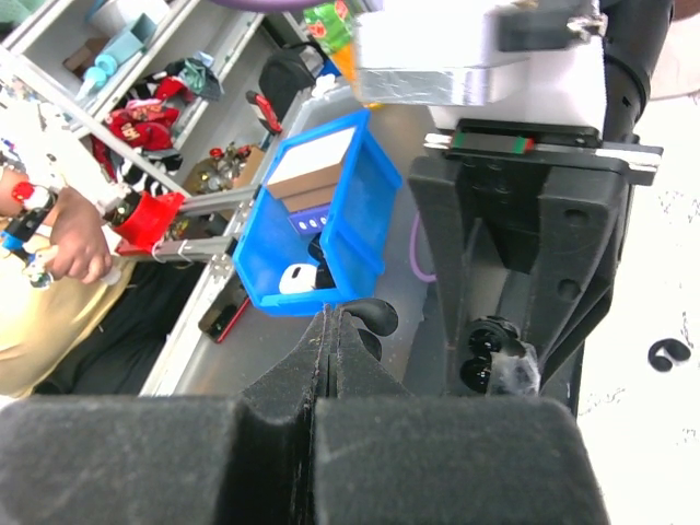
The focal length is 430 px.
> Give me the range from the camera to the small black curl seen at (x=667, y=352). (in cm) Round it.
32 centimeters.
> Tell me the distance from the camera to pixel (x=509, y=23). (in cm) Round it.
10 centimeters.
> Check if pixel (x=567, y=450) is closer to camera than pixel (x=523, y=371).
Yes.
> Can you tell how far pixel (x=397, y=71) is from the camera? (in cm) Round it.
11 centimeters.
> which of pixel (x=347, y=33) and pixel (x=431, y=66) does the camera see from farther away
Pixel (x=347, y=33).
> How far does pixel (x=378, y=256) lie from the point of view of this shot? (in cm) Round it.
52 centimeters.
